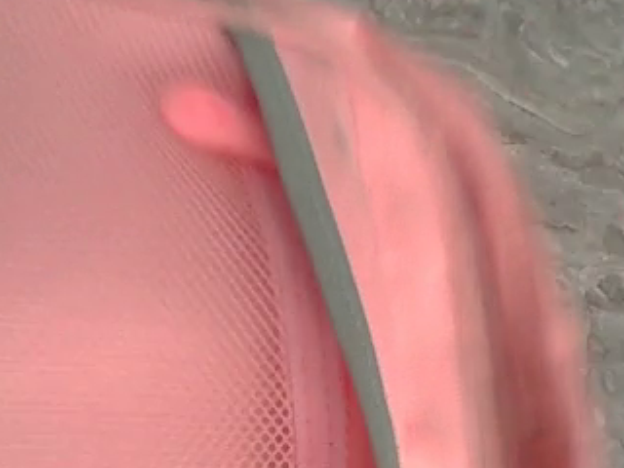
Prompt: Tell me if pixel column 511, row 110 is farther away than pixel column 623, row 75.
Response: no

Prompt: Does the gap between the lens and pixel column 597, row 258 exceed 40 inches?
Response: no

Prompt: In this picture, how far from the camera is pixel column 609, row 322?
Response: around 18.3 inches

